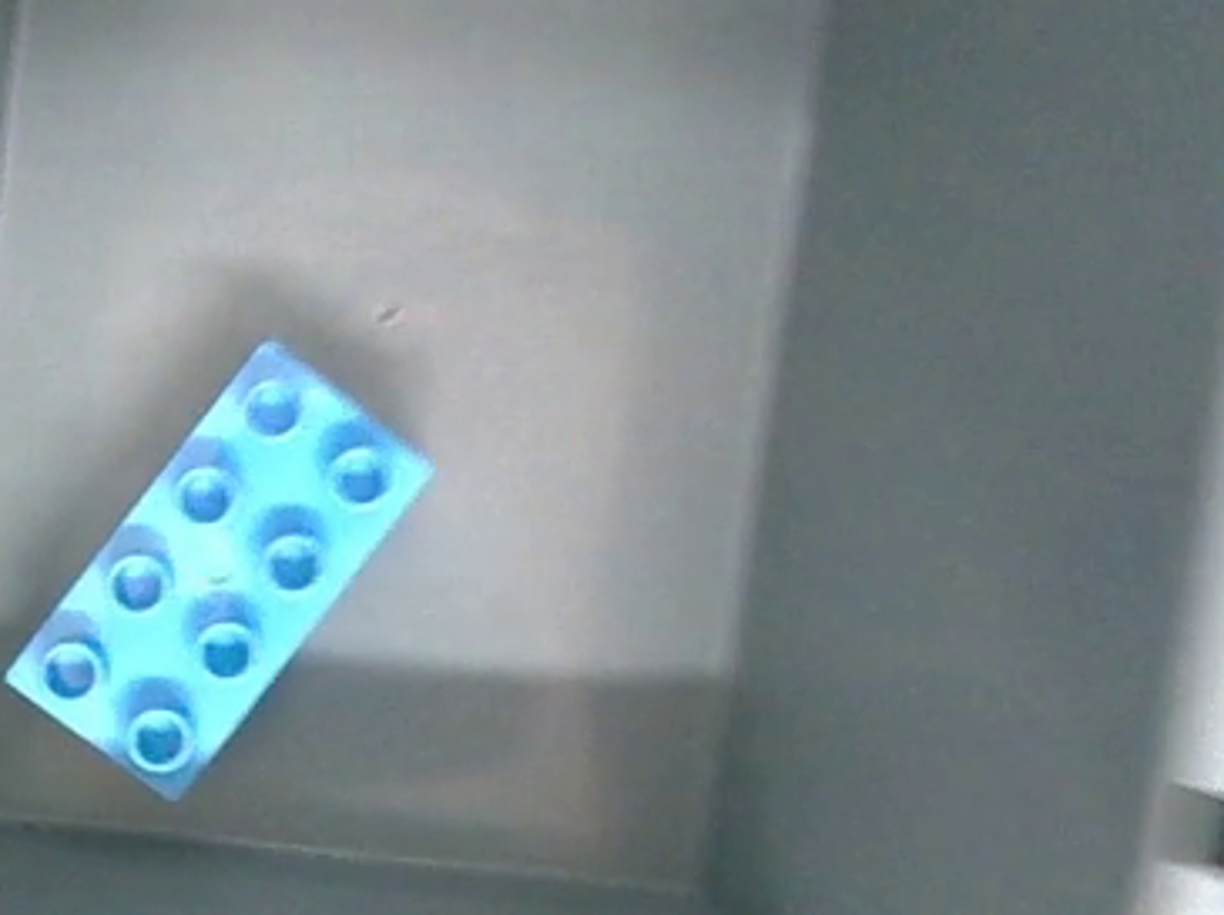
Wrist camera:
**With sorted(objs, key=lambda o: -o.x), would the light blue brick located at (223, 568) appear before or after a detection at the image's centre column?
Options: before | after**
after

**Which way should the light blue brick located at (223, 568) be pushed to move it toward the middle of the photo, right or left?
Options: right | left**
right

